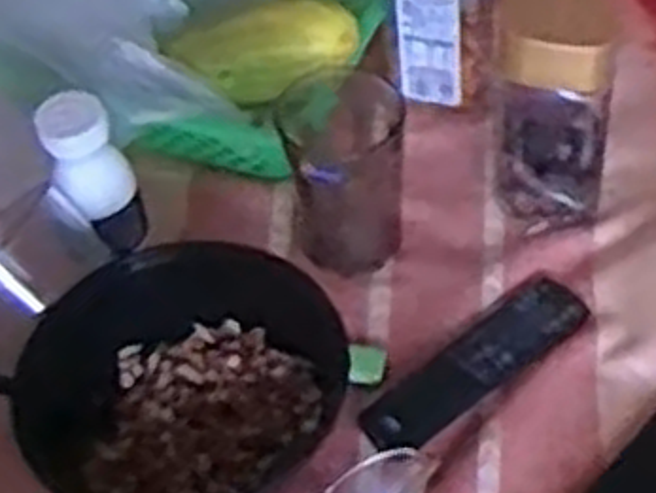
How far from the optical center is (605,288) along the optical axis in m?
0.741

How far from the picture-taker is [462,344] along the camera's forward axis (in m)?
0.715

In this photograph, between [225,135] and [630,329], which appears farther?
[225,135]

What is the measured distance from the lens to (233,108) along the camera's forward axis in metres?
0.799

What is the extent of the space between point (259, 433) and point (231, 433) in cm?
1.9

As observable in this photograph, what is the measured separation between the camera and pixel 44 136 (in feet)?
2.384

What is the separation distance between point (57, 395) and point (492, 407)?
0.753 feet

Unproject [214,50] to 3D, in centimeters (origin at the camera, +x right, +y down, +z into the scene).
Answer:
(-6.9, -12.0, 79.0)

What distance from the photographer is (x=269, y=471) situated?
25.97 inches

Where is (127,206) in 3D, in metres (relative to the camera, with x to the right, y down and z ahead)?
(-0.120, -0.024, 0.773)

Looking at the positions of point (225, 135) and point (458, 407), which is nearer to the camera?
point (458, 407)

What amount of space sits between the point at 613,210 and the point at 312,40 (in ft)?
0.697

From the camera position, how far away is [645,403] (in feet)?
2.271

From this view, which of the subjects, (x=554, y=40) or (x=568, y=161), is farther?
(x=568, y=161)

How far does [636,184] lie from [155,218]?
0.305 m

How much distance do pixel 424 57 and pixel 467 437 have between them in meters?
0.265

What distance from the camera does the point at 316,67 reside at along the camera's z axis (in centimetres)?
75.1

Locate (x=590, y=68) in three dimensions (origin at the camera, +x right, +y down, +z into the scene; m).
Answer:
(0.143, -0.096, 0.690)

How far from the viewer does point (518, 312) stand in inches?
28.46

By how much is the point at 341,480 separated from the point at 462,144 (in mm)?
262

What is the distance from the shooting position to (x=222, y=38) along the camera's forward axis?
78.7 centimetres
